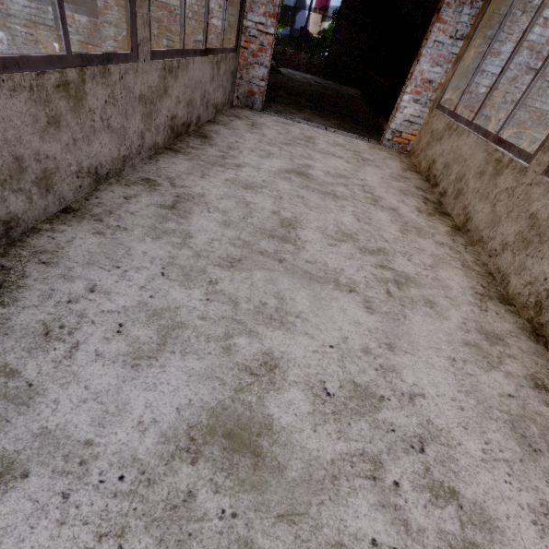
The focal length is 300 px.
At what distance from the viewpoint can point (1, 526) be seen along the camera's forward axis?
2.79ft

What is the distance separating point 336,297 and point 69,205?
1.96m

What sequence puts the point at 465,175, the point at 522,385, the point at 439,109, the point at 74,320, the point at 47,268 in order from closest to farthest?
the point at 74,320 → the point at 47,268 → the point at 522,385 → the point at 465,175 → the point at 439,109

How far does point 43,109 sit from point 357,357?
225 cm

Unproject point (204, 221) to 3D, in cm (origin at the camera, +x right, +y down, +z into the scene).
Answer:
(-55, -41, 227)

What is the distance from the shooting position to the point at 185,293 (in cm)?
167

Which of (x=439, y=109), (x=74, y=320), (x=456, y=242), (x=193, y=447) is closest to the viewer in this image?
(x=193, y=447)

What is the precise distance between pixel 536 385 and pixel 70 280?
269 centimetres

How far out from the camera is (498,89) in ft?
15.8

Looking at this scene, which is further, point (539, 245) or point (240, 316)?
point (539, 245)

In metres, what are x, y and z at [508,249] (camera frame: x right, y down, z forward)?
(2.02, -0.22, 2.57)

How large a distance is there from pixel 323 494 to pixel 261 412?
359 mm

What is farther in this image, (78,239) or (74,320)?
(78,239)

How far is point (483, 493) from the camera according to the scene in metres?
1.23

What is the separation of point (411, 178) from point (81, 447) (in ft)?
15.6

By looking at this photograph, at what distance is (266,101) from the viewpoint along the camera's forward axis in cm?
618

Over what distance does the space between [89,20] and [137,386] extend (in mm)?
6755

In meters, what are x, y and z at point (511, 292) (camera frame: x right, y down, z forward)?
(1.92, 0.15, 2.42)

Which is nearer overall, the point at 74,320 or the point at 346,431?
the point at 346,431

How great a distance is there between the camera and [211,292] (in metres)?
1.73

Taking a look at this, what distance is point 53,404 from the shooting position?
1.11 m

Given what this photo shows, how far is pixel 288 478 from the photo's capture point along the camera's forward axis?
111 centimetres

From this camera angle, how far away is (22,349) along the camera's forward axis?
1.24 metres
